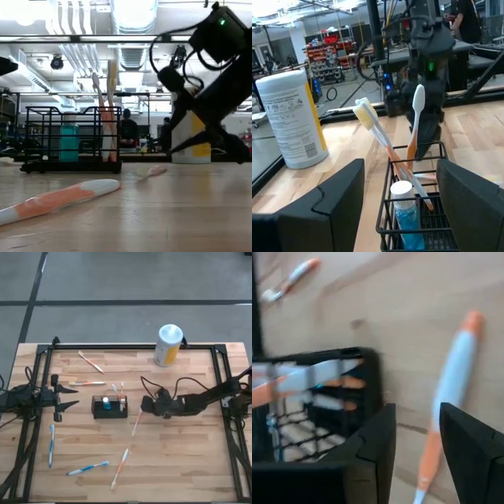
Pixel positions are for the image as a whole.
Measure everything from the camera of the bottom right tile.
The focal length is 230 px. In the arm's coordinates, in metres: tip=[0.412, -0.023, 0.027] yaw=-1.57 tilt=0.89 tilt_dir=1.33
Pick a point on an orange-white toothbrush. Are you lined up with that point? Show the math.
Orange-white toothbrush: at (449, 395)
Spot straight below the gripper: (463, 401)
Error right in the picture: about -0.008 m
Error up in the picture: about 0.003 m
Picture right, in the arm's axes = (cos(yaw), sin(yaw)) = (cos(-1.57), sin(-1.57)) = (0.001, -1.000)
Picture up, in the arm's axes = (-sin(yaw), cos(yaw)) = (1.000, 0.001)
Move = error right * picture right + error up * picture up = -0.008 * (0.001, -1.000) + 0.003 * (1.000, 0.001) = (0.003, 0.008) m
Target = tip + move = (0.412, -0.023) + (0.003, 0.008) = (0.415, -0.015) m
Length of the move = sqrt(0.003^2 + 0.008^2) = 0.009 m
Lined up (within 0.02 m)? 0.009 < 0.02, so yes
